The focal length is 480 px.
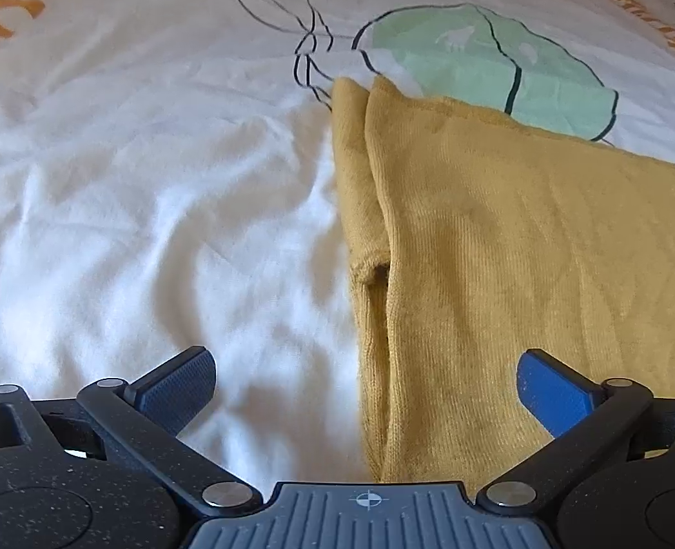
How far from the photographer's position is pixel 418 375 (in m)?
0.15

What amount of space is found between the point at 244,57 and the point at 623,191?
0.807 ft

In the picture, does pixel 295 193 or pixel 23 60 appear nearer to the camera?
pixel 295 193

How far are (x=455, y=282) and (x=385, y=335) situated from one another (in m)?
0.04

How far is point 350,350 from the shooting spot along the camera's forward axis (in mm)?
159

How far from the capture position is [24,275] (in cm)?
14.7

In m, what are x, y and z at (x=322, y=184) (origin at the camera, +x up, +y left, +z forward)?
(0.040, 0.007, 0.210)

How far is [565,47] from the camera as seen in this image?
0.40 metres

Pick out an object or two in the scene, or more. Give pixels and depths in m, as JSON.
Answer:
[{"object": "bedsheet", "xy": [84, 200], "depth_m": 0.173}, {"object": "yellow garment", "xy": [567, 264], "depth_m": 0.199}]

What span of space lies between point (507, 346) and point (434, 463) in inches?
2.18

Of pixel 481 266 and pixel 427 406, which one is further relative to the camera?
pixel 481 266

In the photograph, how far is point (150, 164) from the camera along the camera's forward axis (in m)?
0.19

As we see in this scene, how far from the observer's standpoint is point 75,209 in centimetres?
16.9

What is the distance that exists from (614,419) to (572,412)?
22mm

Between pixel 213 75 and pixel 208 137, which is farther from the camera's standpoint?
pixel 213 75

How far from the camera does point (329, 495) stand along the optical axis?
63mm

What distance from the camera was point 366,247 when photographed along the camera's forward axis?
0.18 m

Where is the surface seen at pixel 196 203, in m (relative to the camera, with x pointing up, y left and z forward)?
(0.028, 0.056, 0.184)
